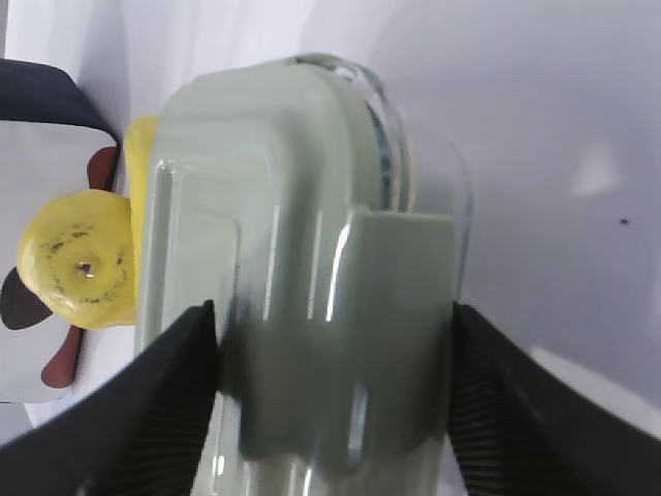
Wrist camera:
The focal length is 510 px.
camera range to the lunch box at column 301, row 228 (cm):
9.8
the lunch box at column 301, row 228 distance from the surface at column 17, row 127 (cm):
28.2
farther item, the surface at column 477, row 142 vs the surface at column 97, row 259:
surface at column 97, row 259
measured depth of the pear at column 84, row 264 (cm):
23.2
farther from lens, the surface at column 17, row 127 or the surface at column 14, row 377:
surface at column 14, row 377
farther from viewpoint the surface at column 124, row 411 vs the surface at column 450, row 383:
surface at column 450, row 383
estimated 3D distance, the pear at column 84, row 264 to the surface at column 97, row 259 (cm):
0.6
